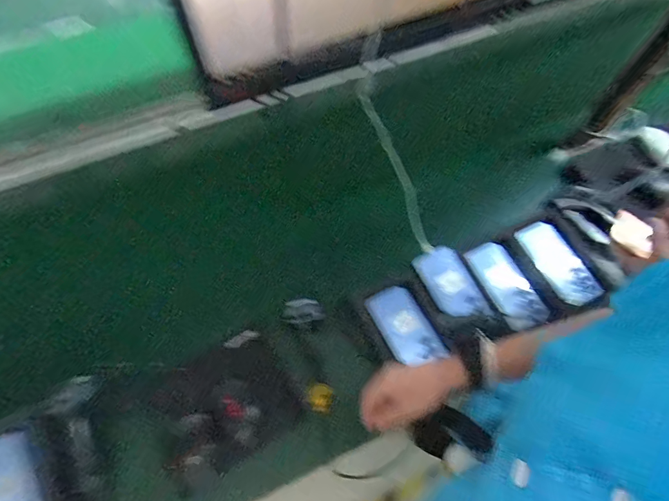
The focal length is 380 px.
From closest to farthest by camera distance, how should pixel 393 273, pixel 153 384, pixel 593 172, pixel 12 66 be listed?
pixel 153 384 → pixel 393 273 → pixel 593 172 → pixel 12 66

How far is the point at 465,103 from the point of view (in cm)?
78.8

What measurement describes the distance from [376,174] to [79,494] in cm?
67.8

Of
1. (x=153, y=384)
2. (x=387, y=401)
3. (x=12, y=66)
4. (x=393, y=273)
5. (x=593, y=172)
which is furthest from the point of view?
(x=12, y=66)

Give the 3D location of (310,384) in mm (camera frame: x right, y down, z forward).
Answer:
(-40, 230, 649)

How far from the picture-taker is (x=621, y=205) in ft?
2.646

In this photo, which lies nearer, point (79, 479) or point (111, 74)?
point (79, 479)

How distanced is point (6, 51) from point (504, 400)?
1.393m

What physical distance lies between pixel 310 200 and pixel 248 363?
1.010 ft

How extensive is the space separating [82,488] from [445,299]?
0.662m

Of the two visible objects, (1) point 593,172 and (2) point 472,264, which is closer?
(2) point 472,264

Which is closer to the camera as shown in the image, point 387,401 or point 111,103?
point 387,401

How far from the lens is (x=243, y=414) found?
2.071ft

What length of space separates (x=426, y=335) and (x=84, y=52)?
1142 millimetres

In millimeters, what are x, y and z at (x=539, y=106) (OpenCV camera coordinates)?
(432, -304, 798)

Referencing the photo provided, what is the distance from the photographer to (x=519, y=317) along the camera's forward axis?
2.338 feet

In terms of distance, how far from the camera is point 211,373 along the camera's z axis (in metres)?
0.644

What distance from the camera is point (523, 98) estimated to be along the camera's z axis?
2.477ft

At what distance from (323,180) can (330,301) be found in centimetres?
22.1

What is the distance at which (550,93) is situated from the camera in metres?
0.766

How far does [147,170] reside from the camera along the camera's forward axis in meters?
0.776

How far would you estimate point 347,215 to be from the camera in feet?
2.284

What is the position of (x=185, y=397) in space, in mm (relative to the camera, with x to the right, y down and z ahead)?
(-247, 244, 627)
